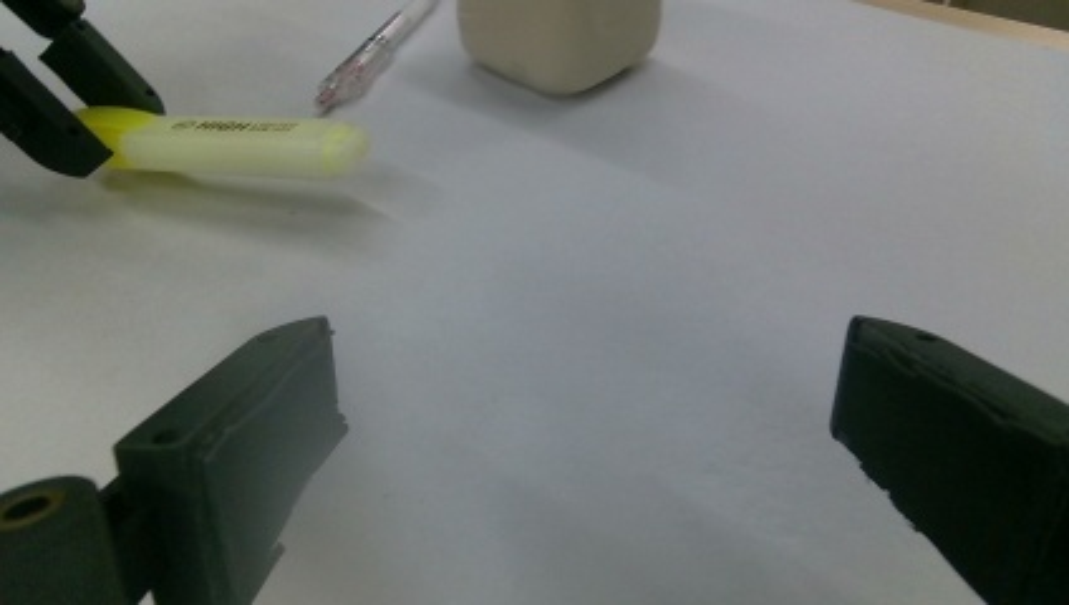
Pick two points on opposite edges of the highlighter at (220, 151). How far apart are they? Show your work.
Physical size ~ 1.8 cm
Opposite edges: (219, 172), (222, 119)
Apparent size = sqrt((222 - 219)**2 + (172 - 119)**2) = 53 px
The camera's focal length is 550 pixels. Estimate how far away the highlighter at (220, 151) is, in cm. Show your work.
Distance = focal length * physical size / apparent size = 550 * 1.8 / 53 = 18.7 cm
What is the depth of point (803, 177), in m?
0.21
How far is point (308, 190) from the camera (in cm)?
20.8
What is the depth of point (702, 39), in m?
0.30
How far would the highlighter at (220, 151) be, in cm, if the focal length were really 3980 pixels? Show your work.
Distance = focal length * physical size / apparent size = 3980 * 1.8 / 53 = 135.2 cm
